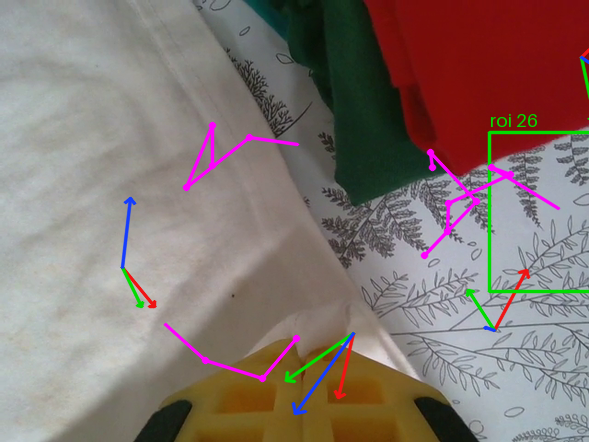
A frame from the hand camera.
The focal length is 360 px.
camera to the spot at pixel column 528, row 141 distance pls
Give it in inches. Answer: 2.7
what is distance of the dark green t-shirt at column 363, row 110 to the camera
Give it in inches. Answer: 3.8
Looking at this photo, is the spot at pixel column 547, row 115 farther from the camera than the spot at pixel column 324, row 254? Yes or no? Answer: no
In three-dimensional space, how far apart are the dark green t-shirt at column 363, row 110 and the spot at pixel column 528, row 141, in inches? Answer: 1.6
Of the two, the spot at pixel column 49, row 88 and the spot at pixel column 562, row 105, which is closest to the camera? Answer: spot at pixel column 562, row 105
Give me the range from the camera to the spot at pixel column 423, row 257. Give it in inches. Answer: 5.6
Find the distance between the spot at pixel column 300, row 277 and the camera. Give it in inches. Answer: 5.6
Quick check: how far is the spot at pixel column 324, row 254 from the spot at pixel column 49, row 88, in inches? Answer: 4.9
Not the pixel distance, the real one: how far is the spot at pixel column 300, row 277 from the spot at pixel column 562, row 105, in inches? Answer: 4.0
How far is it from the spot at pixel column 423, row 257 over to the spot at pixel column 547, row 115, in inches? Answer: 3.2
